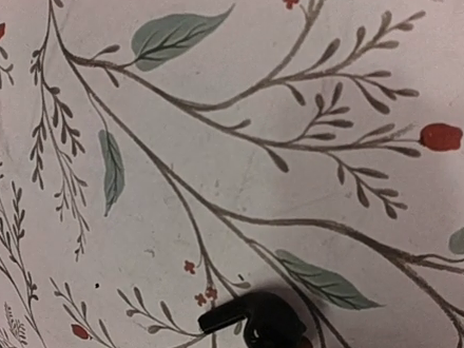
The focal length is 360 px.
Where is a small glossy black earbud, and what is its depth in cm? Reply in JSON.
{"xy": [274, 328], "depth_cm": 9.0}
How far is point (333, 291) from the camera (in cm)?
8.8
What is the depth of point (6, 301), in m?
0.148
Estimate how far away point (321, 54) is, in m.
0.077
